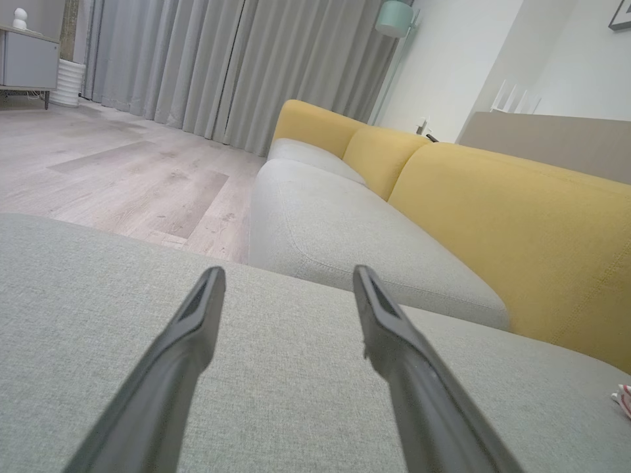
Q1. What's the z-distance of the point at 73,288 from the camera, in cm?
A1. 25.5cm

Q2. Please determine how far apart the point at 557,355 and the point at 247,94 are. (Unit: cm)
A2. 350.4cm

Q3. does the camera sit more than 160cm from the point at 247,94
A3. yes

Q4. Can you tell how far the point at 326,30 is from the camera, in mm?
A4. 3295mm

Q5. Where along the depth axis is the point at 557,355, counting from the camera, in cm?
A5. 51.7cm

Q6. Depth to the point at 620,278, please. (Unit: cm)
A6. 66.3cm

